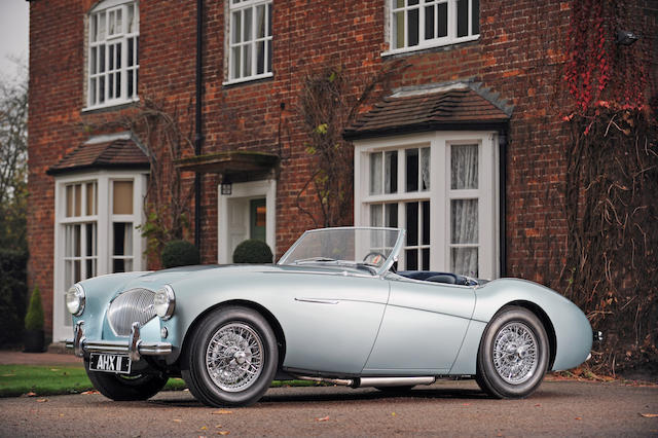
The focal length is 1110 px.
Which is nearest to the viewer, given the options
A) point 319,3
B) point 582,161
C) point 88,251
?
point 582,161

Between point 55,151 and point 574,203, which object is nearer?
point 574,203

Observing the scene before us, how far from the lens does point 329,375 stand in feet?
24.6

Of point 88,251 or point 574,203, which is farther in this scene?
point 88,251

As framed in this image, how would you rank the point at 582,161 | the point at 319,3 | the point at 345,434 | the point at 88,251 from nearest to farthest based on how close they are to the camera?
the point at 345,434, the point at 582,161, the point at 319,3, the point at 88,251

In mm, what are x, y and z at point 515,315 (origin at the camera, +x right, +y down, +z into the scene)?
(1363, 702, 8141)

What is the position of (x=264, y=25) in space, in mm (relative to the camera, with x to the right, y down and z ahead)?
(-860, -2592, 14906)

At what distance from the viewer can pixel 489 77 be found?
1216 cm

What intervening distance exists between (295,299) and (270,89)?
7669 millimetres

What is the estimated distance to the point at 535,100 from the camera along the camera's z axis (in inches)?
462

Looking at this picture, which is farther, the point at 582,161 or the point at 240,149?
the point at 240,149

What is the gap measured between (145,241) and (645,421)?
1059 centimetres

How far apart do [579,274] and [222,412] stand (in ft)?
17.9

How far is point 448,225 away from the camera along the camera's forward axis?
12.1 meters

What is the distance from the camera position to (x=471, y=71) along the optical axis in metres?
12.3

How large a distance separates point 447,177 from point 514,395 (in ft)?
14.1

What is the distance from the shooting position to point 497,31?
39.7 feet

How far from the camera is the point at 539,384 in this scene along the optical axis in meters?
8.20

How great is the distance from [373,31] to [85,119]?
6.03 metres

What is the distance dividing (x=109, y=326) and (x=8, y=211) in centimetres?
2197

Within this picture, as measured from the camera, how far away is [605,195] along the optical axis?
11.1m

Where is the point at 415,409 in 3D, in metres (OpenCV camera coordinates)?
(0.57, 1.24, 7.27)

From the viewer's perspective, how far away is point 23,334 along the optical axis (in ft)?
58.5
